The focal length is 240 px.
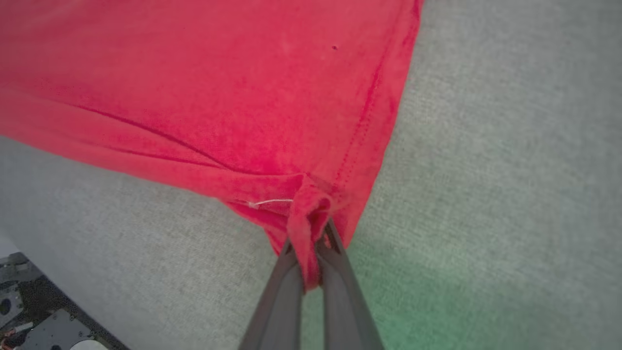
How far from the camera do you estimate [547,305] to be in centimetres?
10.2

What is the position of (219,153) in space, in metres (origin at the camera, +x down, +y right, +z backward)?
(-0.021, -0.049, -0.129)

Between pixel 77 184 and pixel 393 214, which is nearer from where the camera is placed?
pixel 393 214

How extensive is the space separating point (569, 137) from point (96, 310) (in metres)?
0.280

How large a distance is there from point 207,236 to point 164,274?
34mm

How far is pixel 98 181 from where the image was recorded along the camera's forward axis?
0.148 m

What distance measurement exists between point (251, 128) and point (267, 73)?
0.032 m

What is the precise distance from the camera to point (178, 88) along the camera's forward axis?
14.1 centimetres

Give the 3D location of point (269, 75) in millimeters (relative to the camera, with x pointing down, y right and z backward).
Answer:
(-64, -22, -129)

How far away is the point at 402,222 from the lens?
0.117 m

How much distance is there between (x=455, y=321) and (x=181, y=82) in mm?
192

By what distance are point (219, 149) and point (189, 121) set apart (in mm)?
27

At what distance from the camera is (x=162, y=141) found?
0.135 meters

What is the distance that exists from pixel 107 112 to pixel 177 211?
82 millimetres

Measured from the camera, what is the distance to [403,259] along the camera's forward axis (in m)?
0.115

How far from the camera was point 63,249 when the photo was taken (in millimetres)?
152

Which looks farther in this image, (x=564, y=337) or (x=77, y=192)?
(x=77, y=192)

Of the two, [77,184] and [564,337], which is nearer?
[564,337]

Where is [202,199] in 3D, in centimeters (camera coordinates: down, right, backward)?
(0.3, -6.1, -13.4)

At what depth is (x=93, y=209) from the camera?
5.83 inches

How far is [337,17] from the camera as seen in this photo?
121mm
